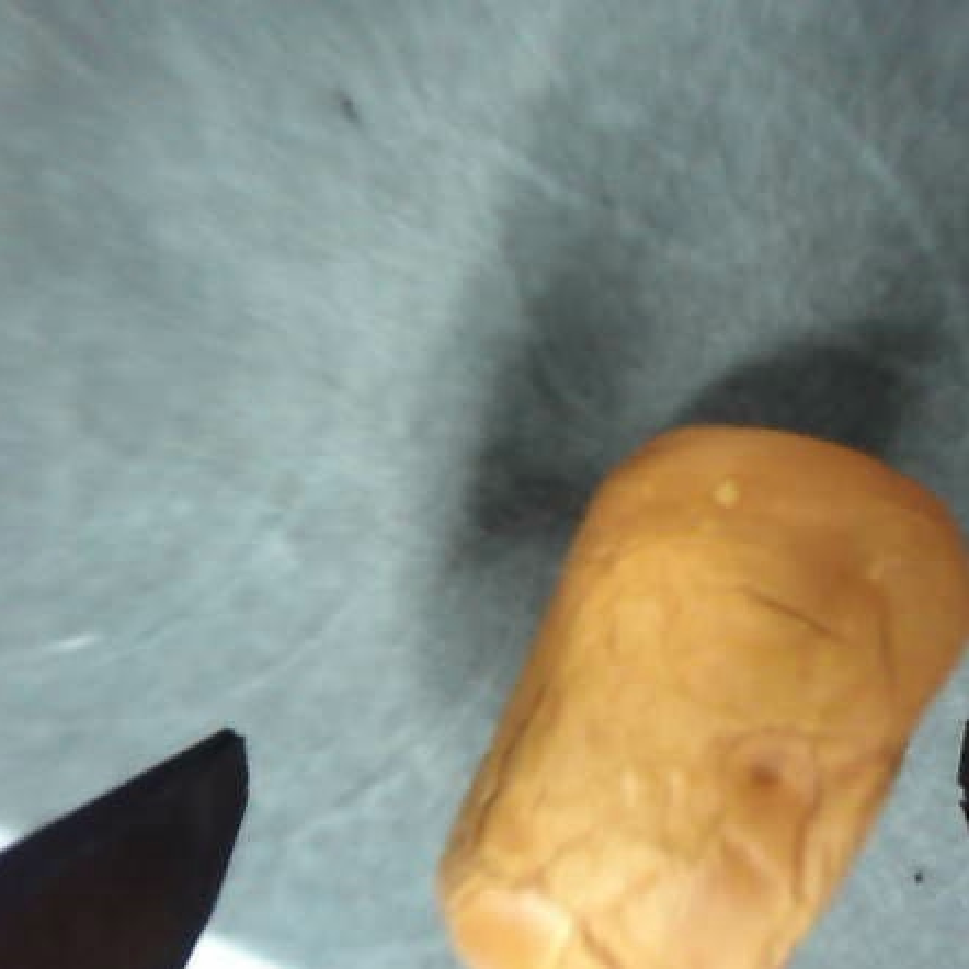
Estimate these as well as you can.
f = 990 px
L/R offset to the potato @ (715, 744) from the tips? That's 1.1 centimeters to the right.
